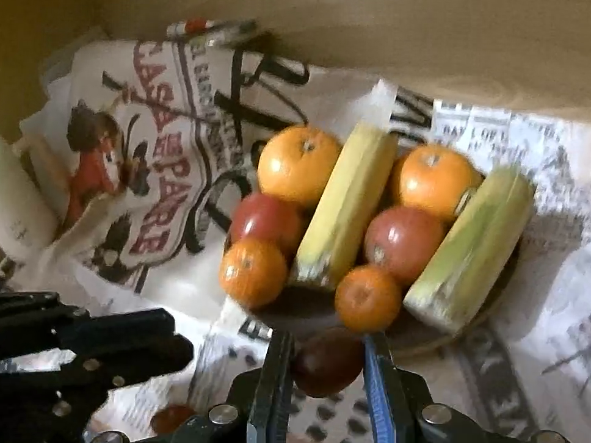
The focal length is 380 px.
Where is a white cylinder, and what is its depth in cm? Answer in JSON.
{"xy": [6, 198], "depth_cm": 30.3}
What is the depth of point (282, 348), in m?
0.109
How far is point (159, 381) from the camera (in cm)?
20.4
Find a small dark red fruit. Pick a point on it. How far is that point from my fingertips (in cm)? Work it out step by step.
Where the fingertips would meet: at (327, 355), depth ≈ 12.9 cm
Small dark red fruit: at (326, 363), depth ≈ 11.1 cm
Forward = object depth - fingertip depth = 11.1 - 12.9 = -1.8 cm
Right of the fingertips ≈ 0.0 cm
Down from the fingertips ≈ -0.2 cm
Distance = √(forward² + right² + down²) = √((-1.8)² + 0.0² + (-0.2)²) = 1.8 cm
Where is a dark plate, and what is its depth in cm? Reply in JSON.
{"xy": [303, 310], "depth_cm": 21.2}
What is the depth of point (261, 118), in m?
0.315
